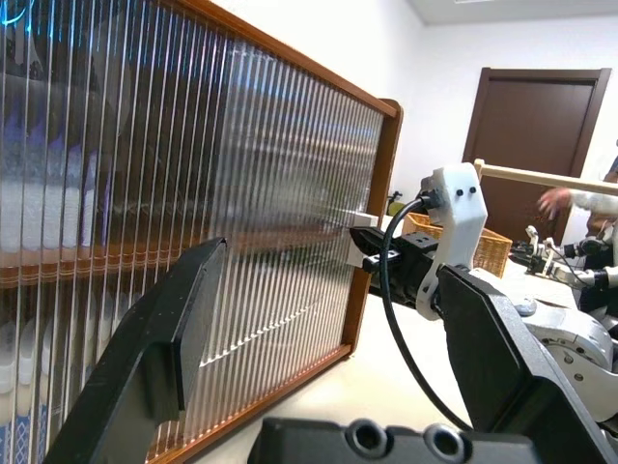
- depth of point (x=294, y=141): 30.8 centimeters
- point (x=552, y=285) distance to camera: 124.7 centimeters
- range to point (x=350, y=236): 41.5 centimeters
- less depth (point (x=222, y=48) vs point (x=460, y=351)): point (x=460, y=351)
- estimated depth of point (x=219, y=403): 31.2 centimeters
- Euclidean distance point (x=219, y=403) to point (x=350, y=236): 20.9 centimeters
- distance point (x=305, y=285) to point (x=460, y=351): 27.6 centimeters
